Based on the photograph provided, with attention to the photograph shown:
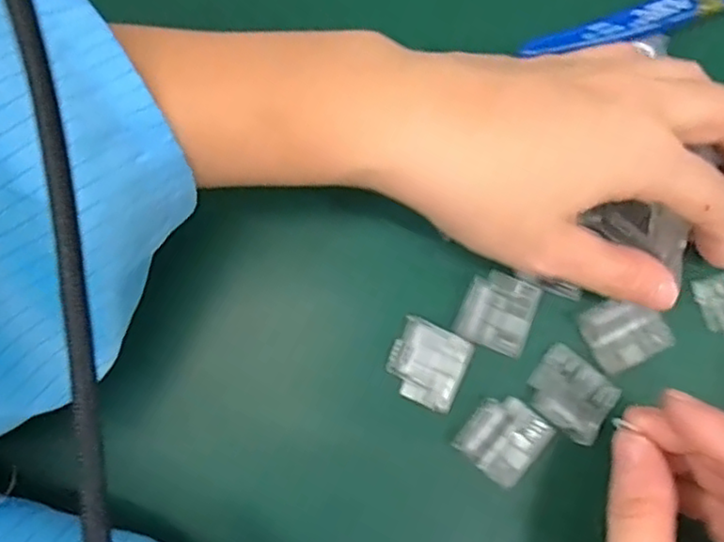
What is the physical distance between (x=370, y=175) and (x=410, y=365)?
78mm

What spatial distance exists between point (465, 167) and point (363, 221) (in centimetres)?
7.0

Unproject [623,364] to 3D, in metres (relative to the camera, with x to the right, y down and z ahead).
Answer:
(0.099, 0.035, 0.243)

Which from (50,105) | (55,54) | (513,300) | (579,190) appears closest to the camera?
(50,105)

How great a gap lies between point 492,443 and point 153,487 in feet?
0.434

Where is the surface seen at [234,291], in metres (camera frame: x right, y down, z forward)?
(-0.051, 0.008, 0.257)

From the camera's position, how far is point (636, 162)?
195 millimetres

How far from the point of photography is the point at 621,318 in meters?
0.244

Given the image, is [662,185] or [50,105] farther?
[662,185]

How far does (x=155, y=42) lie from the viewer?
0.189 metres

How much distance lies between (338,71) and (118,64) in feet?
0.203

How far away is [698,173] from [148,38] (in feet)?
0.570

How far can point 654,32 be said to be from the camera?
25.5 cm

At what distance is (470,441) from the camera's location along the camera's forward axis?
0.237 metres

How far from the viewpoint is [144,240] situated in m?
0.196

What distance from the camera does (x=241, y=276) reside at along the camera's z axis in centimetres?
25.6

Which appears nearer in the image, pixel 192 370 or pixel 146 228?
pixel 146 228

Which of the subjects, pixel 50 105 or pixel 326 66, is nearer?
pixel 50 105

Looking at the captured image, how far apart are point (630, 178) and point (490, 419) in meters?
0.100

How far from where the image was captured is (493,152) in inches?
7.65

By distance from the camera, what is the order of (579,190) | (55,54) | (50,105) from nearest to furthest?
(50,105) < (55,54) < (579,190)

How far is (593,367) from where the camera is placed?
0.244 m

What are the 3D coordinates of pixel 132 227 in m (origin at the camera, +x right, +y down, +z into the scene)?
(-0.067, -0.013, 0.187)
